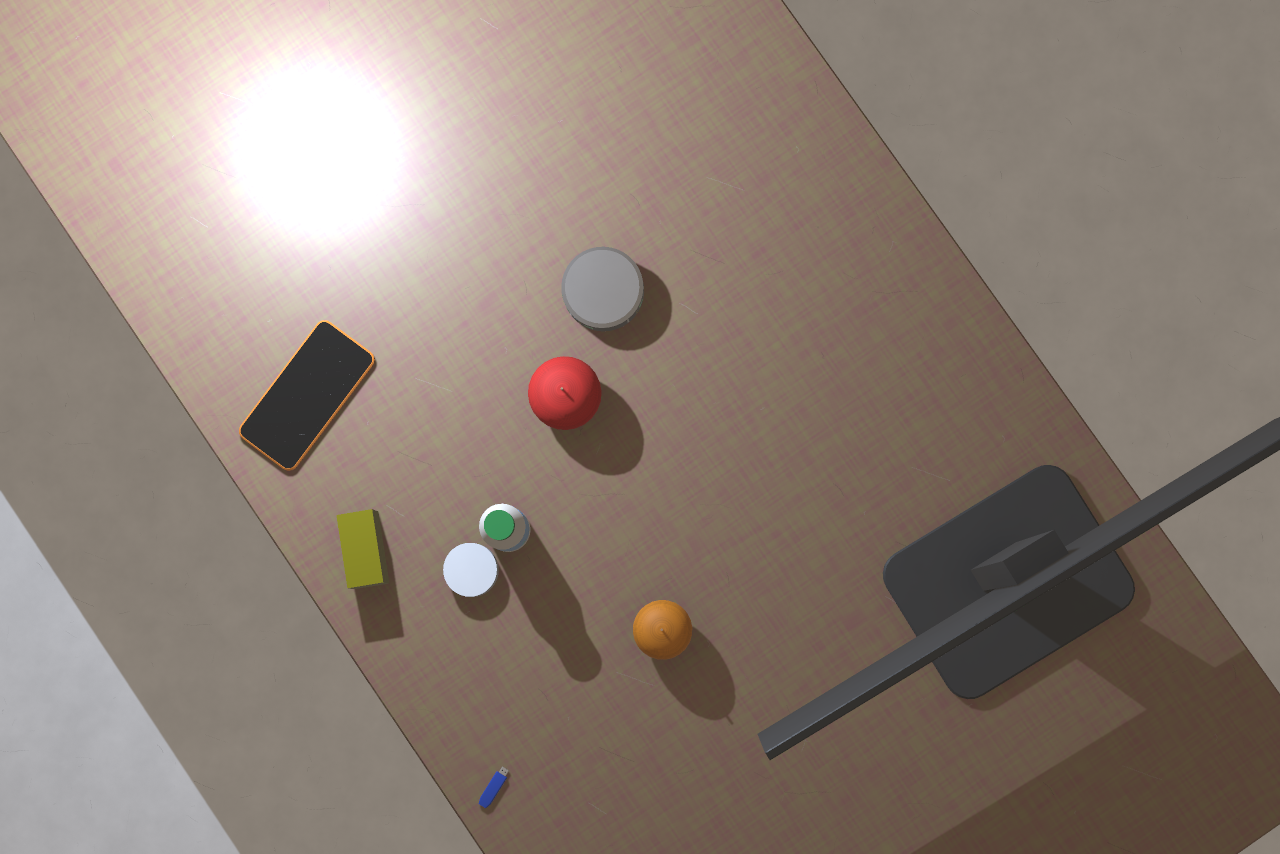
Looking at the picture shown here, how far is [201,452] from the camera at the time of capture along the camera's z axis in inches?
121.30

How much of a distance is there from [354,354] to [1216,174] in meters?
1.29

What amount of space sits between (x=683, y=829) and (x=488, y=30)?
862mm

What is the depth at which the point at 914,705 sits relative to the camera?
2353 millimetres

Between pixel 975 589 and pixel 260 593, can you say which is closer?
pixel 975 589

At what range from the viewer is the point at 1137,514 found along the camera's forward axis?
2.07 meters

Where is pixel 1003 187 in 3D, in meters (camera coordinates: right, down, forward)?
(0.488, -0.321, 3.077)

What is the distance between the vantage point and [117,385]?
10.148 feet

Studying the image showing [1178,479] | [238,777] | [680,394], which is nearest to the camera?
[1178,479]

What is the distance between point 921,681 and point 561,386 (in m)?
0.48

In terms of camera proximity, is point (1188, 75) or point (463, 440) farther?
point (1188, 75)

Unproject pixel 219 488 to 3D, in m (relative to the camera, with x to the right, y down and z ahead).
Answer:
(-0.564, 0.082, 3.076)

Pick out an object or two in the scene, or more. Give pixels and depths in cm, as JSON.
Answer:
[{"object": "plug", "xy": [493, 787], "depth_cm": 235.5}, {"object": "bottle", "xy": [504, 527], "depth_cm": 227.9}]

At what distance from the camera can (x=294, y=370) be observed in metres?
2.40

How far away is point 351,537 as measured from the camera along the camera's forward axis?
2.35 meters

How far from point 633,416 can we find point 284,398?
36.5 cm

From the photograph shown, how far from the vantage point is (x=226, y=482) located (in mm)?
3076

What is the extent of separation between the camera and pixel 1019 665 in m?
2.34
